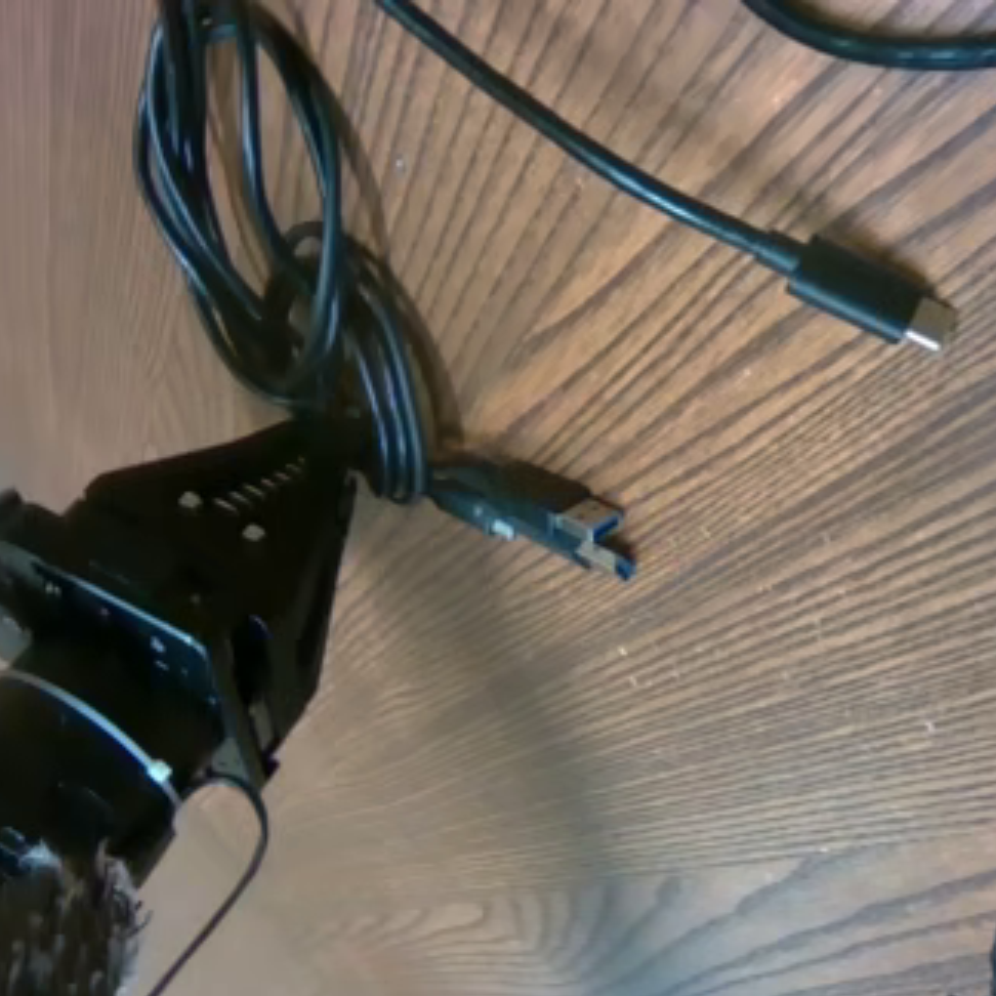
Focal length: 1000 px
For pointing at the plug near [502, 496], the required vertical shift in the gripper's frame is down.
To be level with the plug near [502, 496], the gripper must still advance 198 mm.
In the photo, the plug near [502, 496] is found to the left of the gripper.
